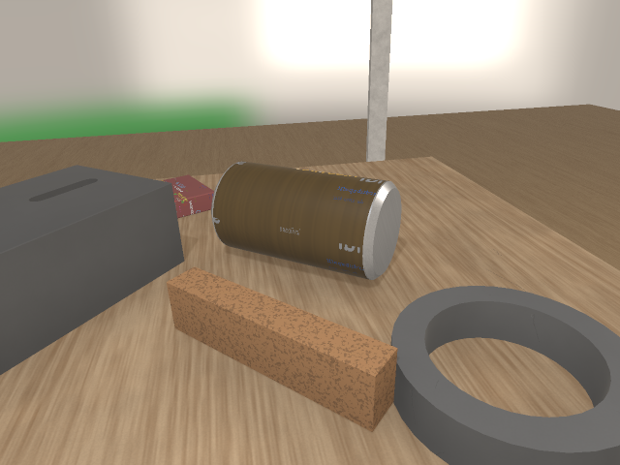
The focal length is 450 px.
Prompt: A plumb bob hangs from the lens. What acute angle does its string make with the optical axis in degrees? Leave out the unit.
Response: 65

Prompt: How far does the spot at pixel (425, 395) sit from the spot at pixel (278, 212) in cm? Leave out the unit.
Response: 15.2

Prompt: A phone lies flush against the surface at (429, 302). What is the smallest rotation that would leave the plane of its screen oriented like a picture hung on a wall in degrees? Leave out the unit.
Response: 90

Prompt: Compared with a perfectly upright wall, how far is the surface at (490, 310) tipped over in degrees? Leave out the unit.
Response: 0

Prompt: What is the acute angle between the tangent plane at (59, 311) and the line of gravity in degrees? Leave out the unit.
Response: 0

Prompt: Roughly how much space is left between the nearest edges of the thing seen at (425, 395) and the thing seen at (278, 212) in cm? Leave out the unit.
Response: 4.3

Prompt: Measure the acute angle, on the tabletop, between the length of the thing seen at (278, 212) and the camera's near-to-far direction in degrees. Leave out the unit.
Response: 62

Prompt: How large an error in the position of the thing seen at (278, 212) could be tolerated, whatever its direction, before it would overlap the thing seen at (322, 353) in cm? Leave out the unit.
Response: 5.5

